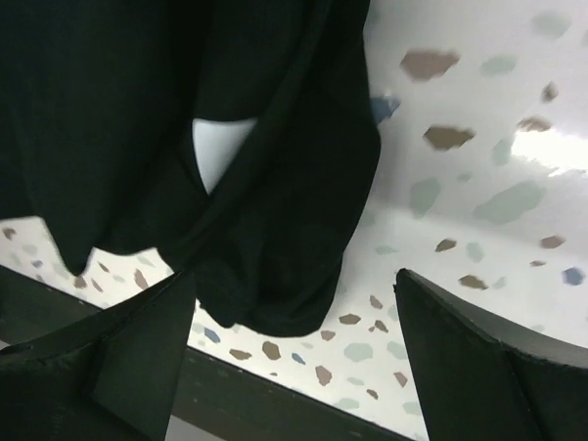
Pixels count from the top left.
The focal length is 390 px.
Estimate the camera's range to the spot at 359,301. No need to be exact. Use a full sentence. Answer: From the look of it, the spot at 359,301 is 22 cm from the camera.
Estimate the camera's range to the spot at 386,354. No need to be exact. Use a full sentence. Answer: From the look of it, the spot at 386,354 is 24 cm from the camera.
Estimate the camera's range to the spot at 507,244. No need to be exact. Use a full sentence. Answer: From the look of it, the spot at 507,244 is 17 cm from the camera.
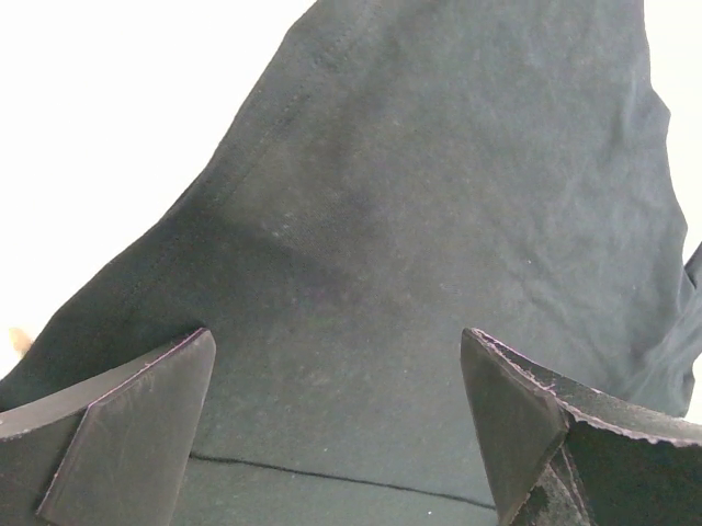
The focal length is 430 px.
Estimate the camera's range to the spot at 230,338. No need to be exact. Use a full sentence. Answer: From the look of it, the spot at 230,338 is 15 cm from the camera.
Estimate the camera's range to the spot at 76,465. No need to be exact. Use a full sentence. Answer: From the look of it, the spot at 76,465 is 7 cm from the camera.
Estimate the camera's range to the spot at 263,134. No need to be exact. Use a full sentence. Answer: From the look of it, the spot at 263,134 is 13 cm from the camera.
